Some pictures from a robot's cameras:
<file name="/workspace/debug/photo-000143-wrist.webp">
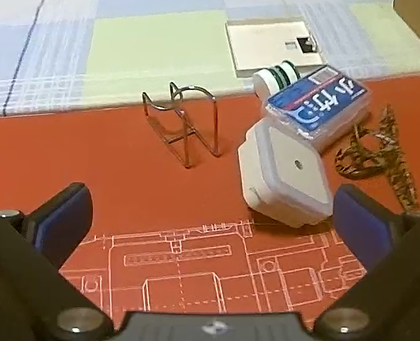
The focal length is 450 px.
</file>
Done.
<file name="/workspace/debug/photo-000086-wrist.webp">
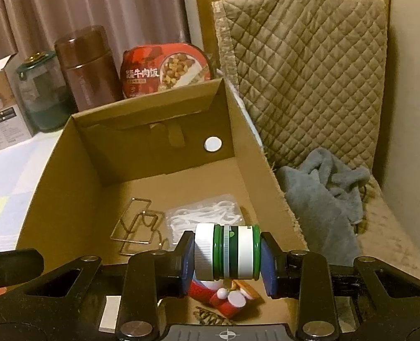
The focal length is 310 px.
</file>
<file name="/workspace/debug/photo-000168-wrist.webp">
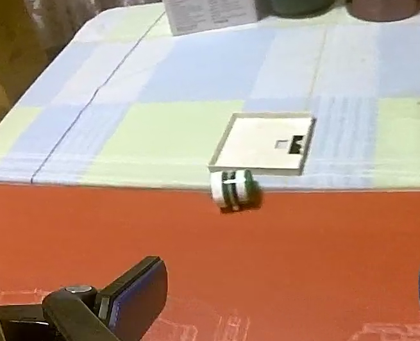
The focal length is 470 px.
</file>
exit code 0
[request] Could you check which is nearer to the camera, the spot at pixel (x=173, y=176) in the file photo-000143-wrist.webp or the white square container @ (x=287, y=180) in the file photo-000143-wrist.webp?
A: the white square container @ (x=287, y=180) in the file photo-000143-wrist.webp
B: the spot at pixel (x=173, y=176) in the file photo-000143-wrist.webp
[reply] A
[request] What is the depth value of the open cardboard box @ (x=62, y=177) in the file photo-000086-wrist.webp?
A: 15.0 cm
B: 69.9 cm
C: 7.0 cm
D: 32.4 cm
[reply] D
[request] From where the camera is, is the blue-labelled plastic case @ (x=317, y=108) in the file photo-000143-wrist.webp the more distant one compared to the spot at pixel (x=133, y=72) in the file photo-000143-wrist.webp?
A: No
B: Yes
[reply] A
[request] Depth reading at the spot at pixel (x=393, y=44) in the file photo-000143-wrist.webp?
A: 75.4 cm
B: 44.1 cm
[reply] B
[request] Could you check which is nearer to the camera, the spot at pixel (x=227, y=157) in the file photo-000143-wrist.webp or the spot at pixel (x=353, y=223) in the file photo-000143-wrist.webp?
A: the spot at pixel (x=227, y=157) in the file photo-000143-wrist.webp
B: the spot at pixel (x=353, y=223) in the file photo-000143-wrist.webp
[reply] B
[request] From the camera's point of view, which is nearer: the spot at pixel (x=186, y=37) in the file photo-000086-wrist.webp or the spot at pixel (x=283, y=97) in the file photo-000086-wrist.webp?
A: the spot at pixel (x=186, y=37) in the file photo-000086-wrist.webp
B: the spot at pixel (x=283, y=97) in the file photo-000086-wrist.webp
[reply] B
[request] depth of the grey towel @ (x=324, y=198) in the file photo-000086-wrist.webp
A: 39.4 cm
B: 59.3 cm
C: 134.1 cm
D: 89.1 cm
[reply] B
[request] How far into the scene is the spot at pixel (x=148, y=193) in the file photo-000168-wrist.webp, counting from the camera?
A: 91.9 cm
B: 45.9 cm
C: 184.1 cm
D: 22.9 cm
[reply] B
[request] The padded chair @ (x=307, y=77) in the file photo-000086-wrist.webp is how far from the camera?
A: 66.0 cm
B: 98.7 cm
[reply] A
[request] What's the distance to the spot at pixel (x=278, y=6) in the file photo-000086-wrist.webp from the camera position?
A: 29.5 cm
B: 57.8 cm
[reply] B
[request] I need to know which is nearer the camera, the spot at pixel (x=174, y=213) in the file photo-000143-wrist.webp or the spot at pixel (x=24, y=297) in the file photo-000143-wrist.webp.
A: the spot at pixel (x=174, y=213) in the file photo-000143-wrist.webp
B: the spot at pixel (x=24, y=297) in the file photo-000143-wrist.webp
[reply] B
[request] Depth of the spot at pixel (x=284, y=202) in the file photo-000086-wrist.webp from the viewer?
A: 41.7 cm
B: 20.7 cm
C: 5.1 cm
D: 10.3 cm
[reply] B
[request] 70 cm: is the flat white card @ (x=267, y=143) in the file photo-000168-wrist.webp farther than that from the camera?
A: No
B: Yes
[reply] A
